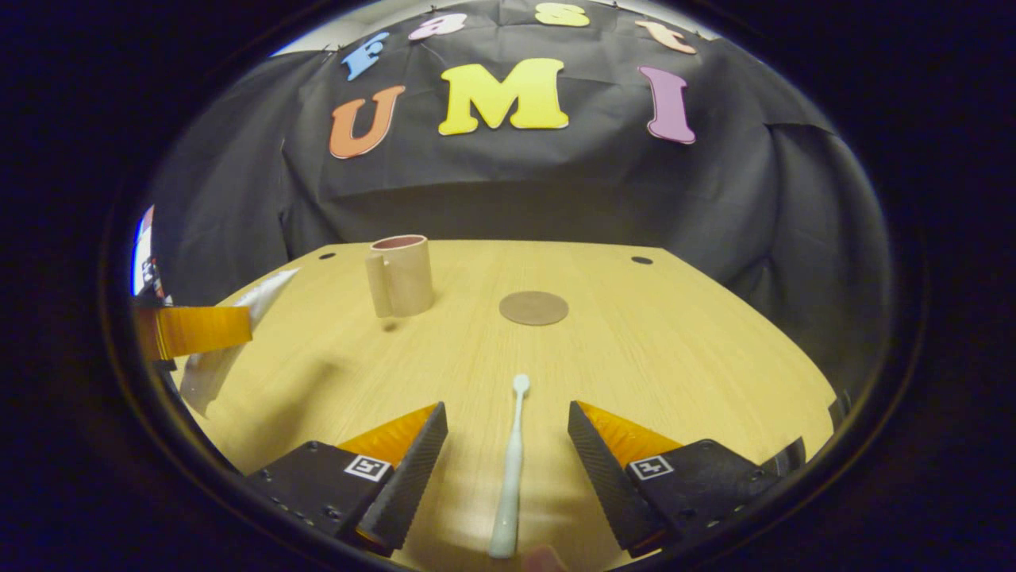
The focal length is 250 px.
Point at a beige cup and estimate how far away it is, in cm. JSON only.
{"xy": [400, 255], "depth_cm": 26.8}
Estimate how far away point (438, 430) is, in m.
0.12
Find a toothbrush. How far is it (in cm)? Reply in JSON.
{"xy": [513, 463], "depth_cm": 12.2}
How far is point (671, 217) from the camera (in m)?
0.56
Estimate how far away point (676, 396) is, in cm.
16.4
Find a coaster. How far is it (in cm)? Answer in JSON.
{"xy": [534, 308], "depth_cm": 31.6}
